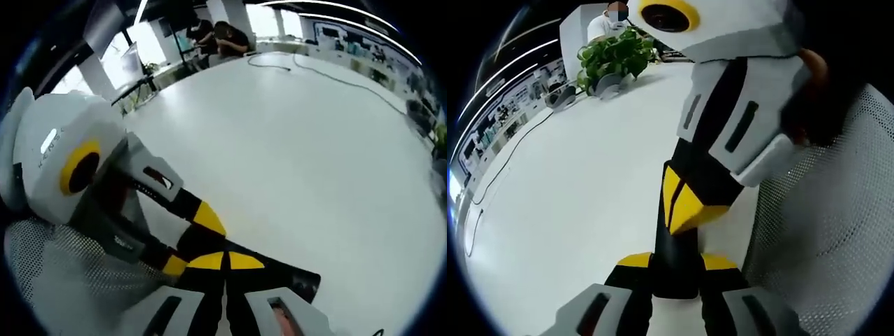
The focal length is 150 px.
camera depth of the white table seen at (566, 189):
0.172 m
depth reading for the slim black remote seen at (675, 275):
0.088 m
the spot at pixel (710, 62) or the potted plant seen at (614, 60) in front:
the spot at pixel (710, 62)
